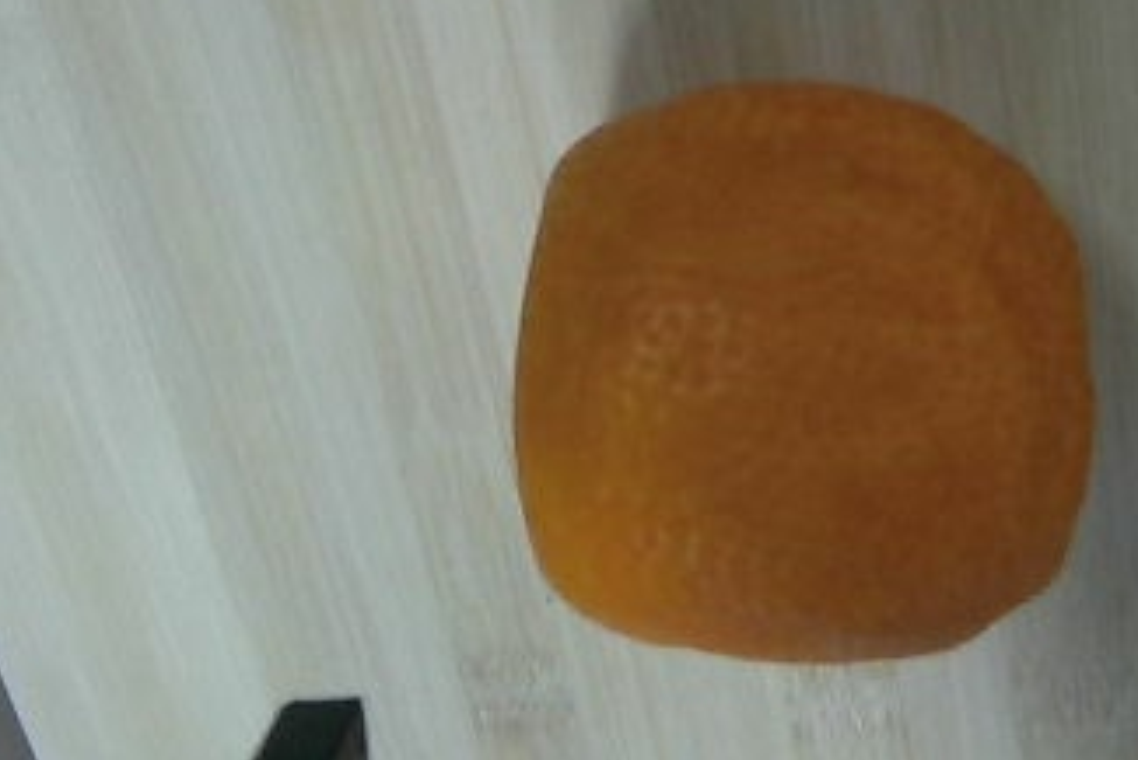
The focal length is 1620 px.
what depth is the orange at
Answer in m. Leave out the unit.
Answer: 0.173
Not the length, the width: how wide is the orange, in m? Leave out the unit.
Answer: 0.065
